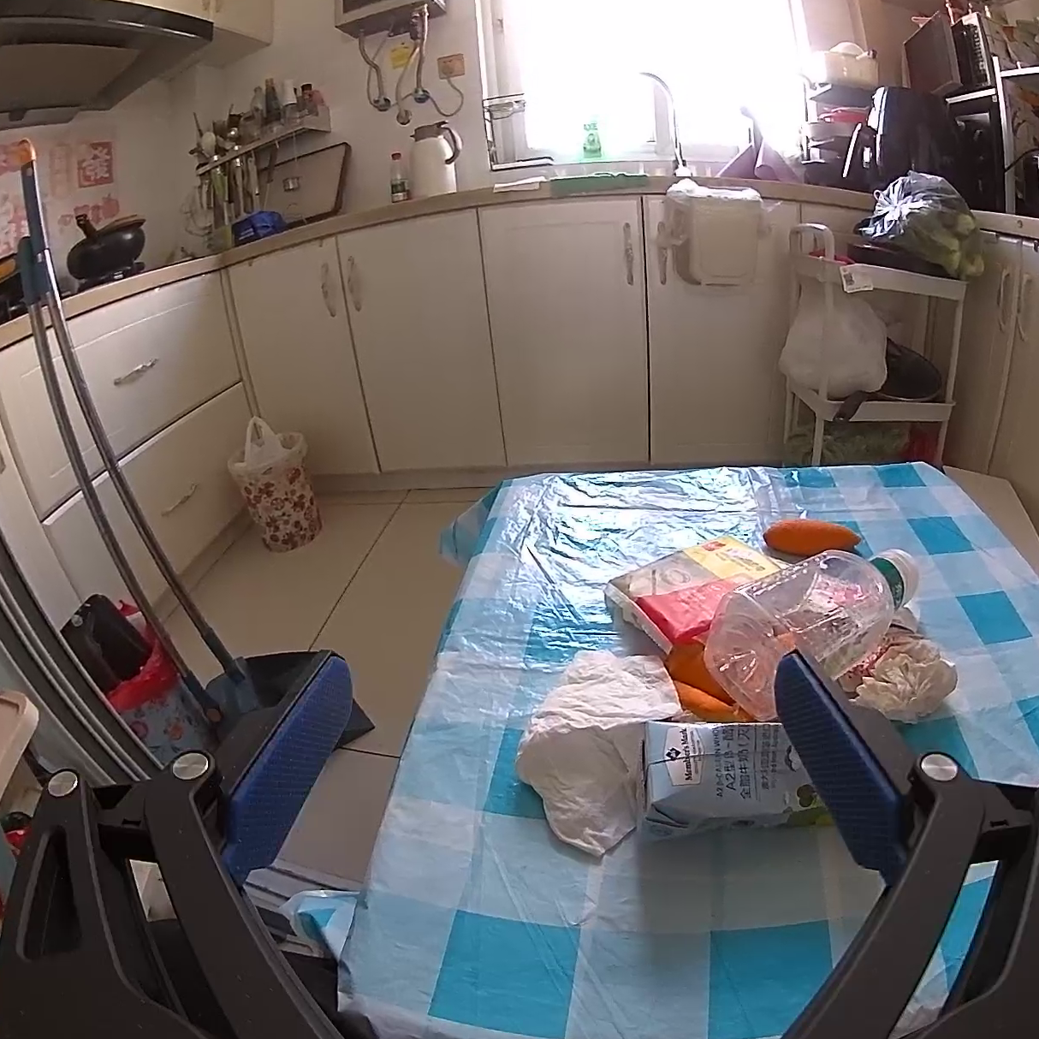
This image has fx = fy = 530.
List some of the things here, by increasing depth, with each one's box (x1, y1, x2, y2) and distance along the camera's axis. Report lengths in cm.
long handled dustpan: [18, 140, 370, 879], 8.0 cm
clear plastic bottle: [704, 549, 918, 721], 24.1 cm
crumpled white tissue: [854, 627, 958, 722], 24.2 cm
crumpled white tissue: [515, 651, 681, 856], 24.3 cm
orange carrot: [674, 681, 751, 723], 26.5 cm
orange carrot: [763, 518, 861, 556], 40.0 cm
floral trash bin: [106, 605, 216, 764], 54.9 cm
crumpled plastic bag: [859, 172, 985, 279], 70.5 cm
white rolling cart: [783, 223, 967, 466], 82.6 cm
crumpled plastic bag: [779, 285, 888, 399], 86.6 cm
black frying pan: [833, 339, 943, 422], 96.0 cm
floral trash bin: [228, 418, 322, 552], 115.1 cm
white electric kettle: [411, 121, 462, 199], 129.2 cm

